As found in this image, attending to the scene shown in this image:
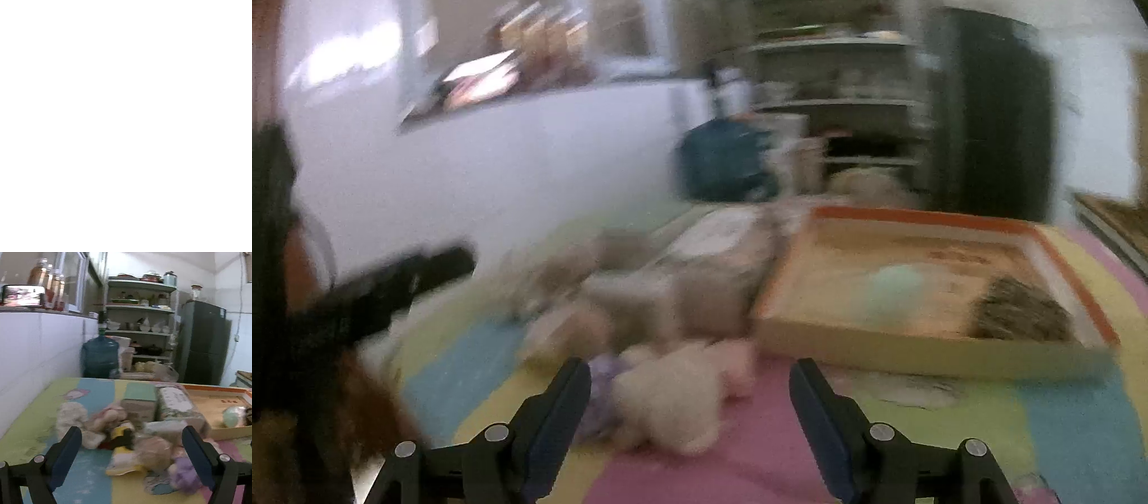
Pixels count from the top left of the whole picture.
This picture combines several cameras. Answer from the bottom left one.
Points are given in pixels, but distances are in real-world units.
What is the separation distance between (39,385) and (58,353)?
0.683 feet

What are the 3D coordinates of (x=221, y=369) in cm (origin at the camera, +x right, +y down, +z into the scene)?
(149.1, -15.9, 197.9)

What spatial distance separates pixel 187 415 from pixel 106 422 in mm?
146

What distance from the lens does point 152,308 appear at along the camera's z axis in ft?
6.030

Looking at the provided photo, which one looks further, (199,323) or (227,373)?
(227,373)

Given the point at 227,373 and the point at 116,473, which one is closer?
the point at 116,473

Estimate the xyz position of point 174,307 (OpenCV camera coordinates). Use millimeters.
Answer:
(696, -1045, 1932)

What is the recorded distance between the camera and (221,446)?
0.749 ft

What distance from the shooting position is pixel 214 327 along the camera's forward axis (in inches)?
67.40

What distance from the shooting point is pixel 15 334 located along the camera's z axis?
0.954ft

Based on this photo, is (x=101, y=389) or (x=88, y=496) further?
(x=101, y=389)

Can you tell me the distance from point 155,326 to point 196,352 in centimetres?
67.3

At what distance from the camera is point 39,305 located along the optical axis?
1.170 feet

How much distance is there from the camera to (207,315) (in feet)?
5.407

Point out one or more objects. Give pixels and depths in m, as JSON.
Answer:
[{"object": "desk", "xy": [86, 496], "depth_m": 0.145}, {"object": "cream plush toy", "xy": [72, 414], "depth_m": 0.249}, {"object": "purple plush toy", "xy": [183, 474], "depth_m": 0.153}]

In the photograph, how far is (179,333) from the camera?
216.3 centimetres

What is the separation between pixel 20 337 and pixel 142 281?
6.409 feet

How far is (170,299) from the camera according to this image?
80.31 inches
